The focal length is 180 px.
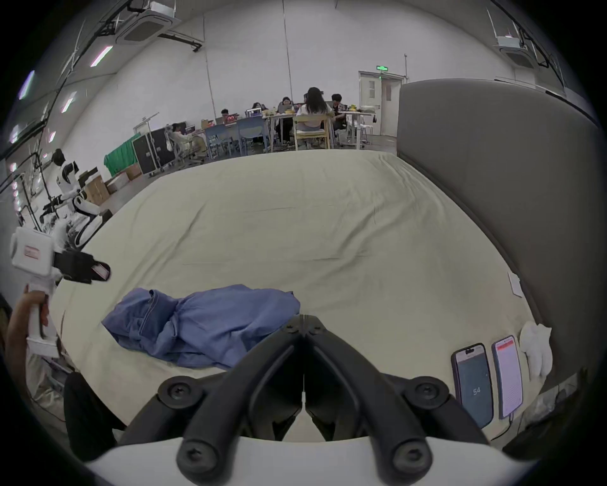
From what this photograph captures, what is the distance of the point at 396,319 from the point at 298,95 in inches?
245.11

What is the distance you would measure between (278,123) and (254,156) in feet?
10.676

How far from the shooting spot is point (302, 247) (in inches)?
16.54

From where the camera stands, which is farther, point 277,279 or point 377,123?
point 377,123

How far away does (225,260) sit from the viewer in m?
0.403

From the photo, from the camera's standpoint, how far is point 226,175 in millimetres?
889

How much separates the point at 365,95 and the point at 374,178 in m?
5.933

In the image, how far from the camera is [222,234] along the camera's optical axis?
0.480 meters

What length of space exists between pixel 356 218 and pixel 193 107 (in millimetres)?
7236

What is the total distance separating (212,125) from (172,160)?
2.260 metres

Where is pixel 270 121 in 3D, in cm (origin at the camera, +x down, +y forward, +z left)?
(-235.0, 293.8, 64.6)

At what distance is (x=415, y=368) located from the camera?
0.201 m

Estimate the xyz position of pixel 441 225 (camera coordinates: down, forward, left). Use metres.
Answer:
(-0.056, 0.454, -0.431)

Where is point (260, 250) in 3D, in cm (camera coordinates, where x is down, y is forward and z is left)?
(1.7, 42.1, 10.4)

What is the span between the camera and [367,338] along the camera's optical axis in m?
0.252

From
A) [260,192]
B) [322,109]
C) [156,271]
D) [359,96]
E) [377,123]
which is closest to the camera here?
[156,271]

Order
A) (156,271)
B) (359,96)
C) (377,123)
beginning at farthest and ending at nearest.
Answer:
(377,123) > (359,96) > (156,271)

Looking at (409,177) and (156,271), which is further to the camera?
(409,177)

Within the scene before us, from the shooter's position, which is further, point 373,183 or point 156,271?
point 373,183

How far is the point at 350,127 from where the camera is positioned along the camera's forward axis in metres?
3.467

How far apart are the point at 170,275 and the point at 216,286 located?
0.157 meters

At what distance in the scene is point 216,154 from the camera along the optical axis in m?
3.730

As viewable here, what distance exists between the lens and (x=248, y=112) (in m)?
3.138
